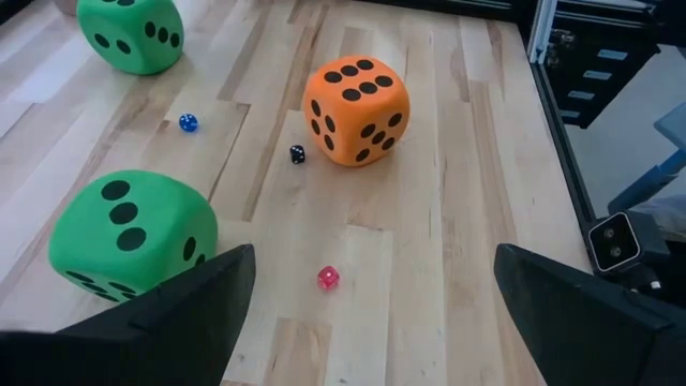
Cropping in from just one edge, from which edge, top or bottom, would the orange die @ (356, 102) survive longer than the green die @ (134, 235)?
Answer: bottom
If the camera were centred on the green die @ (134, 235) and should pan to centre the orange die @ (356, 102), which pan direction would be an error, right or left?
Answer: left
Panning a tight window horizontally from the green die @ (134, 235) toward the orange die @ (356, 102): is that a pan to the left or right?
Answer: right
